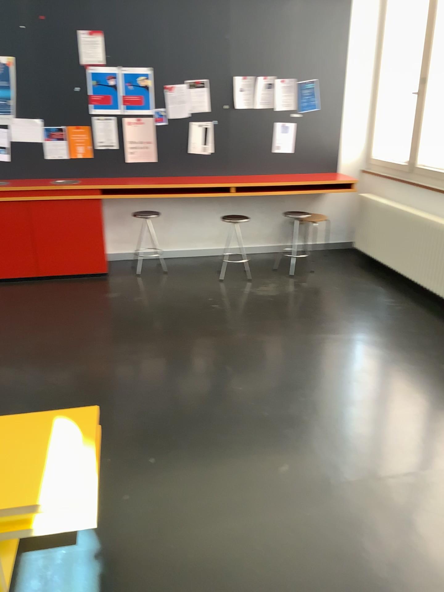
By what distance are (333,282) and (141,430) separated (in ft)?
9.01

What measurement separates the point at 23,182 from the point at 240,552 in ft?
12.6

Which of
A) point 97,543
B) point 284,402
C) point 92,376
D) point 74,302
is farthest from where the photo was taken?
point 74,302

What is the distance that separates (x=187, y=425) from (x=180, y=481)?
0.42 metres

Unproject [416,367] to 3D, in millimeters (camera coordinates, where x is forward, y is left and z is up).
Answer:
(3182, -1259, -504)

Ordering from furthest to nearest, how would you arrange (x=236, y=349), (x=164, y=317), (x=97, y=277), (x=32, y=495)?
(x=97, y=277) → (x=164, y=317) → (x=236, y=349) → (x=32, y=495)

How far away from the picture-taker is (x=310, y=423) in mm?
2611

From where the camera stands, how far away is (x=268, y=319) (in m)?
3.89

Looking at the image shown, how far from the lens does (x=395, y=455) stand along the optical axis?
237cm

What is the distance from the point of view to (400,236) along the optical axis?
15.1 ft

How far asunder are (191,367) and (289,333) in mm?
857

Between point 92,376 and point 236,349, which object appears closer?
point 92,376

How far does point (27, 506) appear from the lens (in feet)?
5.03

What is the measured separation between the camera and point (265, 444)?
2.45 meters

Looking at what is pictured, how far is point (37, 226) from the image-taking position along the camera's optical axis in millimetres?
4617

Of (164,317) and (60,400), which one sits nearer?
(60,400)

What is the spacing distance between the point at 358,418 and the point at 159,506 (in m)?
1.17

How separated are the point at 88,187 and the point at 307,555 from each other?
3716mm

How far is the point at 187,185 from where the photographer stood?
15.7ft

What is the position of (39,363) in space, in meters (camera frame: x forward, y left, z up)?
(3.20, 1.18, -0.48)

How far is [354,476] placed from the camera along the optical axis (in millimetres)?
2230

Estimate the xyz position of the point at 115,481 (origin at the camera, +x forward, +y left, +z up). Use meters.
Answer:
(2.20, 0.47, -0.85)

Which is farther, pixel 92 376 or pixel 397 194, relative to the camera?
pixel 397 194
